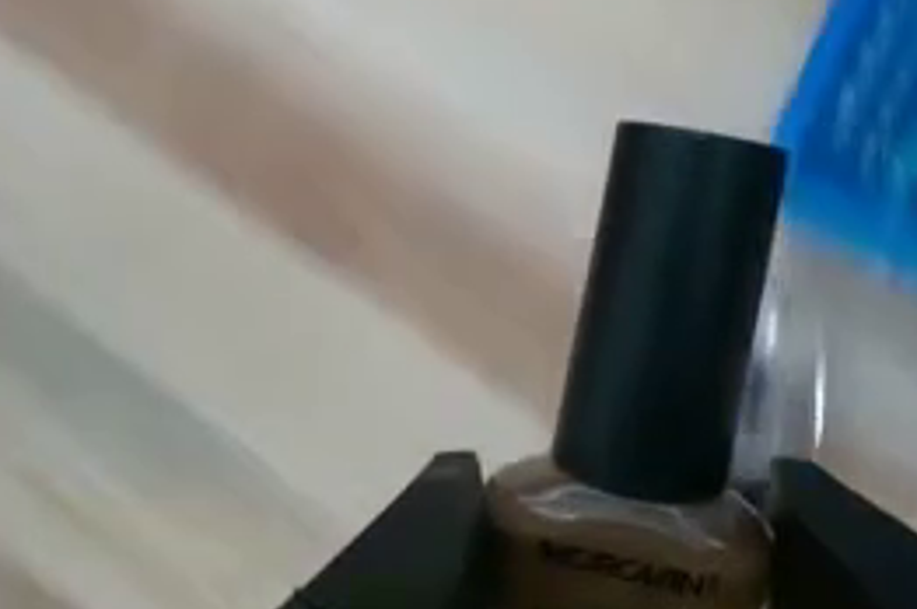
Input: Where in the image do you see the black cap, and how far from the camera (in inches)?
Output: x=666, y=327, 3.7 inches
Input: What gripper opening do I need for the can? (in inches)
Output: I can't find the can in this picture.
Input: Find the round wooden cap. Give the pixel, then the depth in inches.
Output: This photo doesn't show any round wooden cap.
